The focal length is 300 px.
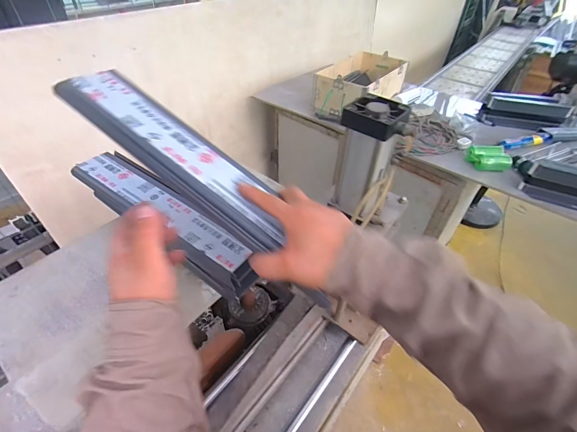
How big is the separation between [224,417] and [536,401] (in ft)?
1.385

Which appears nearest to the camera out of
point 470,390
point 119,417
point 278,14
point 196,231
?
point 119,417

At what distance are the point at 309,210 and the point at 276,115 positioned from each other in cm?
146.1

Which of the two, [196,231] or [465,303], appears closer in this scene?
[465,303]

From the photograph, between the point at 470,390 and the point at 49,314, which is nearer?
the point at 470,390

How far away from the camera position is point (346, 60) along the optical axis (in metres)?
1.492

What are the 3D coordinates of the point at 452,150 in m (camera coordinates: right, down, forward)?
(0.654, -0.259, 1.210)

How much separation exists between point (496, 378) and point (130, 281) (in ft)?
1.070

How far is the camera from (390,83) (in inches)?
55.18

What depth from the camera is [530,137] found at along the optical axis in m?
1.265

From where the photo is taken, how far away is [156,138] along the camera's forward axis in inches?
14.47

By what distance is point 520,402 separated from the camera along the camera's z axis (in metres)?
0.257

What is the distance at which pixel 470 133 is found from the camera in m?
1.342

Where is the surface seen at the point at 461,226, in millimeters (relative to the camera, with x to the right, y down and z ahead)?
(1278, 80, 2252)

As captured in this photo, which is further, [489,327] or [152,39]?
[152,39]

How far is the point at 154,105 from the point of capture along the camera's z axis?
0.398 meters

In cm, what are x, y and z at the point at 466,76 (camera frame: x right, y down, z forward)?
(135.2, -106.0, 231.0)

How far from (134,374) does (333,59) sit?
86.95 inches

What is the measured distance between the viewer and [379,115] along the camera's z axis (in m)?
0.535

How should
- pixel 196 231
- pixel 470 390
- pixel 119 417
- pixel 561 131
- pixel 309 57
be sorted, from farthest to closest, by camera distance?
pixel 309 57 > pixel 561 131 > pixel 196 231 > pixel 470 390 > pixel 119 417

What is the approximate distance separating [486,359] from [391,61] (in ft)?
4.977

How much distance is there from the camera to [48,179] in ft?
3.554

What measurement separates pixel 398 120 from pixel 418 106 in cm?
107.2
